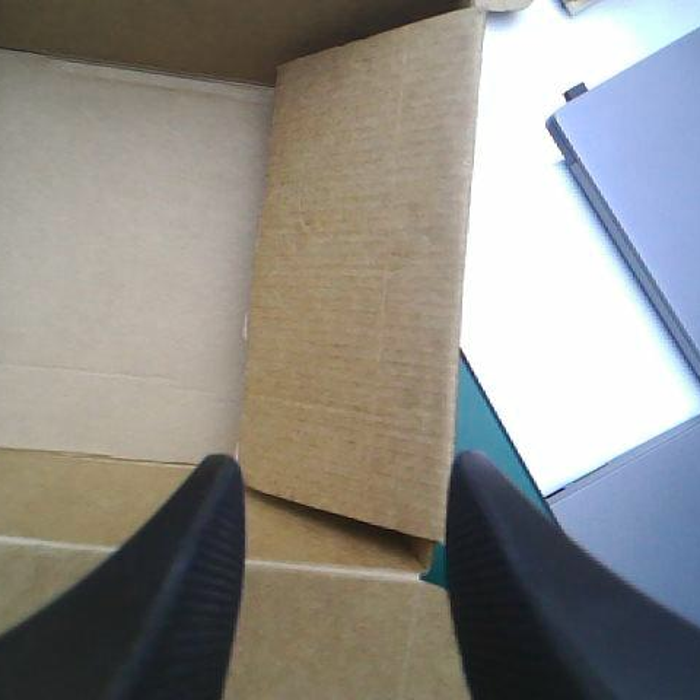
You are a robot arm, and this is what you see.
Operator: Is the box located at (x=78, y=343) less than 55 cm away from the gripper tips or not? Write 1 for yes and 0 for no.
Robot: 1
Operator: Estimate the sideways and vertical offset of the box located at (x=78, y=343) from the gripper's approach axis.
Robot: 11.5 cm left, 5.3 cm down
